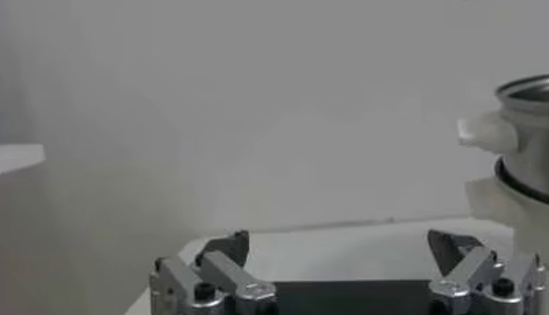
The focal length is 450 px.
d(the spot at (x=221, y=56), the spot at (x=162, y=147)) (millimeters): 176
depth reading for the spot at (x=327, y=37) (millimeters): 650
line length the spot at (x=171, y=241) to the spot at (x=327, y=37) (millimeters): 425
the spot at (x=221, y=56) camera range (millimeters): 685
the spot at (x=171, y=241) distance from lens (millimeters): 786
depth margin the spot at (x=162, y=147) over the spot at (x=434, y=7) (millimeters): 128
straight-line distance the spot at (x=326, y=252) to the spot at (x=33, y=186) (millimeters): 513
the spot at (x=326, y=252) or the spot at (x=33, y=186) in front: spot at (x=326, y=252)
